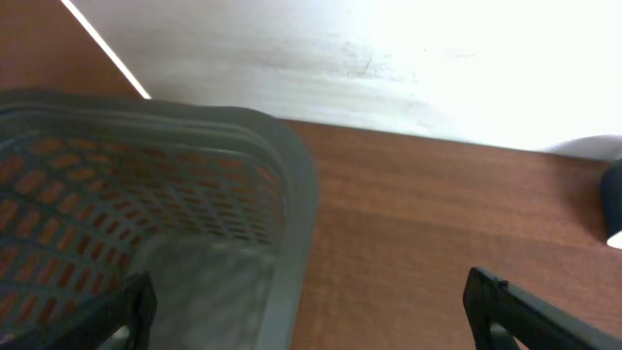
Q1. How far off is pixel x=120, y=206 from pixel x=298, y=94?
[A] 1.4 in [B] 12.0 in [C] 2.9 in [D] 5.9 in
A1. B

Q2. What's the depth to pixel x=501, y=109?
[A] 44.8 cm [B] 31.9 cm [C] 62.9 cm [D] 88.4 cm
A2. A

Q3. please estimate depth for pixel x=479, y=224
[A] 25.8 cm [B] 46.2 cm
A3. B

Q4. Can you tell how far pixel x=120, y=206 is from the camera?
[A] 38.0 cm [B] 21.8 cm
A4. A

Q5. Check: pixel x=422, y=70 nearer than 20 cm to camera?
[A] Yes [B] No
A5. B

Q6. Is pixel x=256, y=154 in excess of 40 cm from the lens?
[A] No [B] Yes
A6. A

